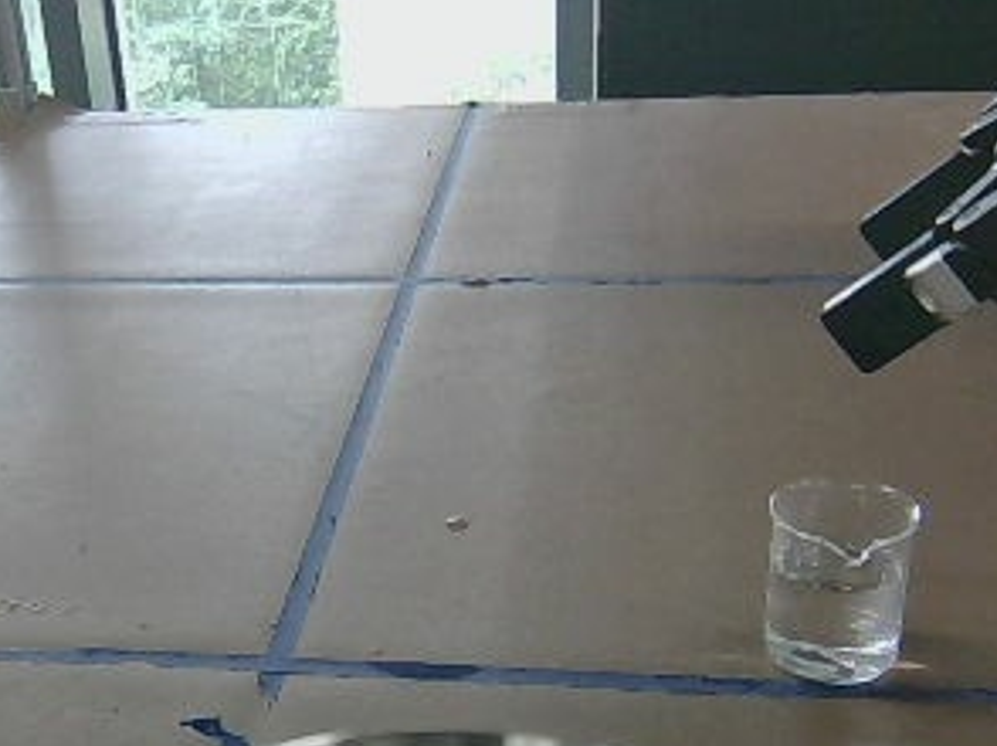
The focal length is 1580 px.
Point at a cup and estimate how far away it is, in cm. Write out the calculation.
Pixel: (839, 547)
Opposite edges: (767, 579), (906, 585)
Span in pixels = sqrt((906 - 767)**2 + (585 - 579)**2) = 139 px
Actual span ~ 4.6 cm
Distance = focal length * actual span / span in pixels = 1580 * 4.6 / 139 = 52.3 cm
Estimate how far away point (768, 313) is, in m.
0.849
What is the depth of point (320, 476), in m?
0.721
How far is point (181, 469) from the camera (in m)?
0.737
